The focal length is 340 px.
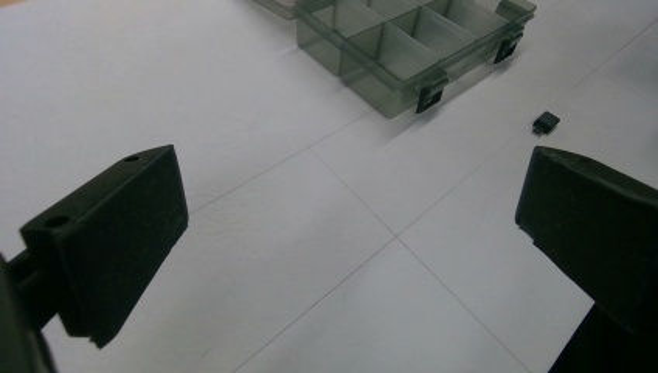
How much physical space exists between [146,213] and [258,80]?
239 mm

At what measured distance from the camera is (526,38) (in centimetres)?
36.7

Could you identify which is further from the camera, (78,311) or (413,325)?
(413,325)

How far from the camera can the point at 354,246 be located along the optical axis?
21.2 cm

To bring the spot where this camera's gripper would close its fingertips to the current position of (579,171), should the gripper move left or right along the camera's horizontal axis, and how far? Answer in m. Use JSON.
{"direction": "right", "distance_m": 0.051}

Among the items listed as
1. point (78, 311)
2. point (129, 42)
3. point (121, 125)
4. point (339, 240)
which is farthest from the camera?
point (129, 42)

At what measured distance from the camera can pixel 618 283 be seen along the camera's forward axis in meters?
0.067

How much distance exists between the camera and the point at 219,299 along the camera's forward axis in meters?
0.187

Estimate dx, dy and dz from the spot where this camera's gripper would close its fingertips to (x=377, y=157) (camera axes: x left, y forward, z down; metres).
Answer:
(-0.032, 0.147, -0.017)

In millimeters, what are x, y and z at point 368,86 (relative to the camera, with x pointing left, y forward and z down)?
(-32, 270, -81)

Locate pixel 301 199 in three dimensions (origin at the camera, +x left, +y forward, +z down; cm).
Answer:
(1.8, 22.8, 0.9)

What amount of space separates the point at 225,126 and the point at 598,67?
380 mm

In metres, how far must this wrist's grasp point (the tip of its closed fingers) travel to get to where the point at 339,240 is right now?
0.113

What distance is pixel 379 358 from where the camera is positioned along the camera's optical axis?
0.178 meters

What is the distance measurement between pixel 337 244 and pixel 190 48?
22.9 centimetres

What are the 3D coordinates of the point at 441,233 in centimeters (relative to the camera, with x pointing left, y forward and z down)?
(-7.5, 22.4, 3.1)

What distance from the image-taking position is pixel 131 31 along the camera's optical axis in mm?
311

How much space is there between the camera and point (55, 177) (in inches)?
8.59

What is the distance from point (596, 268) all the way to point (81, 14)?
0.421 m

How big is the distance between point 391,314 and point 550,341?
3.64 inches

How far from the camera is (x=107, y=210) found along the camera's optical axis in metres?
0.063

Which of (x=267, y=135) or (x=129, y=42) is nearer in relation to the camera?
(x=267, y=135)

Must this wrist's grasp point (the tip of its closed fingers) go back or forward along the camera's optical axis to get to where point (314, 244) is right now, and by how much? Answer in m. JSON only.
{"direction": "forward", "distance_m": 0.103}

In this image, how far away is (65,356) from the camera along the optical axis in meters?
0.164

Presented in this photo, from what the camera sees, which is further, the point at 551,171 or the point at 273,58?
the point at 273,58

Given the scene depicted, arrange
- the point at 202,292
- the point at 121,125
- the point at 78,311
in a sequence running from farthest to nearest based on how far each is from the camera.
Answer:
the point at 121,125, the point at 202,292, the point at 78,311

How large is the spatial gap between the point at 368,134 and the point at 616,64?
30.2 cm
